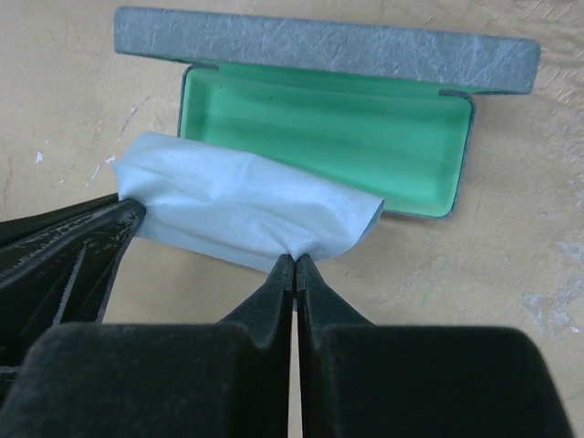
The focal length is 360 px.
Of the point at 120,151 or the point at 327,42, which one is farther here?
the point at 120,151

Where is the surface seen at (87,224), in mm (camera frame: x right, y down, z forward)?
(-90, 0, 151)

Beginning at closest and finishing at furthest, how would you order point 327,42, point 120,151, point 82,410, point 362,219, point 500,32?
point 82,410 < point 327,42 < point 362,219 < point 500,32 < point 120,151

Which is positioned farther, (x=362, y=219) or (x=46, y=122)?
(x=46, y=122)

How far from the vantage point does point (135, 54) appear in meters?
0.139

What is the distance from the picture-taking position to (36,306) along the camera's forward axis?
0.135m

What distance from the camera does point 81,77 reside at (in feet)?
0.757

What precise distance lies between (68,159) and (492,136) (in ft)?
0.879

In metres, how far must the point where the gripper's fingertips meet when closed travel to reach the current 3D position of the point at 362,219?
0.033

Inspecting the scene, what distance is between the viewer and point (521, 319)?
0.211 metres

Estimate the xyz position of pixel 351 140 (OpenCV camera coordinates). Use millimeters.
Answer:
(31, -48, 209)

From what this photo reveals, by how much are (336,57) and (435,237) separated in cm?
12.8

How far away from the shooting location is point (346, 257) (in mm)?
222

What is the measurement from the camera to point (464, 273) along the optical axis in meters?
0.212

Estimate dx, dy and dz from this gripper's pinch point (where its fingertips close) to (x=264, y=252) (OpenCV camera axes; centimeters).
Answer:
(-1.4, -0.3, 0.8)

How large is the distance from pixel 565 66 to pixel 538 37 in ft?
0.067

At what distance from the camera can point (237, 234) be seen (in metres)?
0.161

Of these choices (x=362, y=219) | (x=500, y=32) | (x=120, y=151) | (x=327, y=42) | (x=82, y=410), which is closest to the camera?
(x=82, y=410)

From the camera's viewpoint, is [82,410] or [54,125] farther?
[54,125]

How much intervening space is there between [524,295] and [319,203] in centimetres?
14.4

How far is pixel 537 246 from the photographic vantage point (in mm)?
204

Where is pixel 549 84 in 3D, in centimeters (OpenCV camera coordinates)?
(13.5, -7.5, 19.0)

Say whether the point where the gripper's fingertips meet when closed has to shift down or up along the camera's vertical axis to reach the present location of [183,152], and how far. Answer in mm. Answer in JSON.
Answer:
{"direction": "up", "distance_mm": 50}

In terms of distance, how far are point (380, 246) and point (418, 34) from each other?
125 millimetres

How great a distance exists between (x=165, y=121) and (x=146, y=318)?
0.443ft

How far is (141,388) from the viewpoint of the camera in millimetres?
31

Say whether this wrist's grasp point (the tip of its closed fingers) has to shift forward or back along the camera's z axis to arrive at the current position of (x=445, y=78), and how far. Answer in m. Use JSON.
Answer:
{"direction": "back", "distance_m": 0.027}
